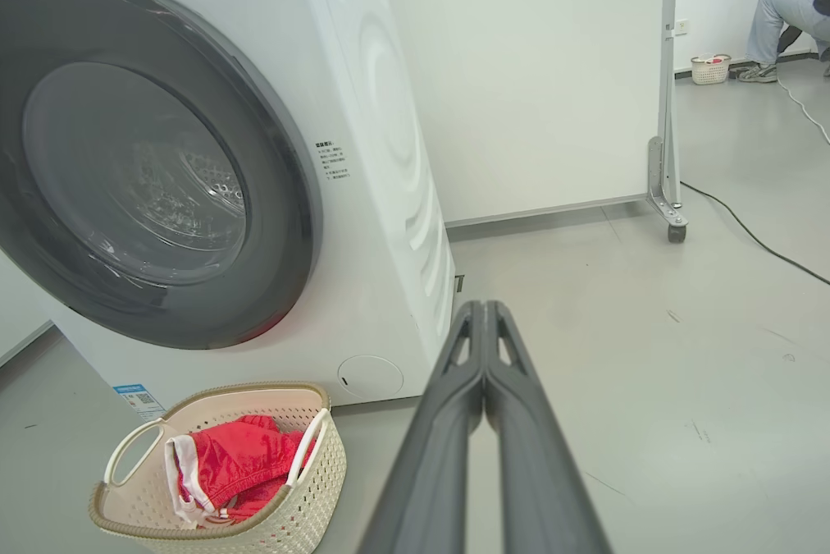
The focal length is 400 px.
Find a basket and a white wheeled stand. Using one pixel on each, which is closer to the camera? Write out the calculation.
Basket: pixel (257, 544), depth ≈ 43.2 cm
White wheeled stand: pixel (662, 172), depth ≈ 103.5 cm
Comparison: 43.2 < 103.5
Closer to the camera: basket
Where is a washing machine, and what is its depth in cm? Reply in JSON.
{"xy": [184, 152], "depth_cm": 50.5}
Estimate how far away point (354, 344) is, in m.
0.610
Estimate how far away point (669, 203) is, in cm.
103.8
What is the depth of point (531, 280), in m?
0.948
